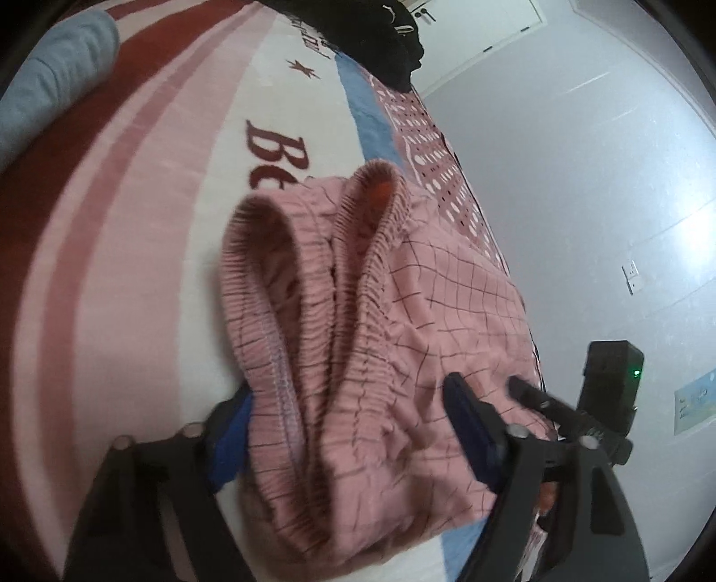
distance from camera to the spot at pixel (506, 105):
149 cm
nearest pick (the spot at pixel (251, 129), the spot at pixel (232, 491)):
the spot at pixel (232, 491)
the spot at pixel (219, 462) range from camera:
6 cm
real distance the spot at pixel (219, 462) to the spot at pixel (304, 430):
3 cm
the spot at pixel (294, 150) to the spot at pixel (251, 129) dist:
4 cm
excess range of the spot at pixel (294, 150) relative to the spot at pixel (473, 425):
10 cm
